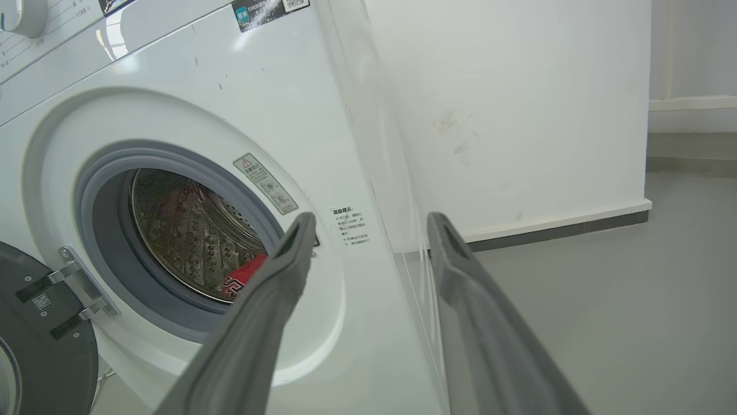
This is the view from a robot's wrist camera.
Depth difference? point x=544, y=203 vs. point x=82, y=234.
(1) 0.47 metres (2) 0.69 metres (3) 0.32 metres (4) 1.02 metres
1
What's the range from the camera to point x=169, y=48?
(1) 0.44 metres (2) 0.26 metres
2
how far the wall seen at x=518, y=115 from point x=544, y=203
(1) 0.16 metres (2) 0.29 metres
2
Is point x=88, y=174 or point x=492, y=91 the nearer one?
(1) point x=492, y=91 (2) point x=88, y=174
2
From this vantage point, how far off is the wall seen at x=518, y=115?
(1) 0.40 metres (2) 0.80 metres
2
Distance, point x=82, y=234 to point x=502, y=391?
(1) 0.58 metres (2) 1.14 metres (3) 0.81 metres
1
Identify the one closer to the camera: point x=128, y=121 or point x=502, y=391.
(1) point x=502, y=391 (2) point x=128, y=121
1
